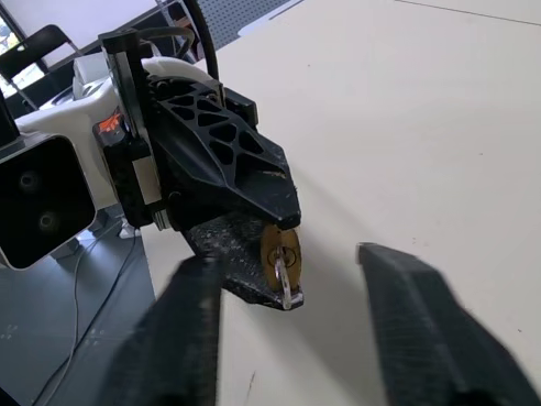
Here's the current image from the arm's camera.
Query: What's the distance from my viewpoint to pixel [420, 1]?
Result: Roughly 505mm.
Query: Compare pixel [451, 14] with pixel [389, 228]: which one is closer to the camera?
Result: Pixel [389, 228].
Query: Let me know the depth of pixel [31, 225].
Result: Roughly 151mm.
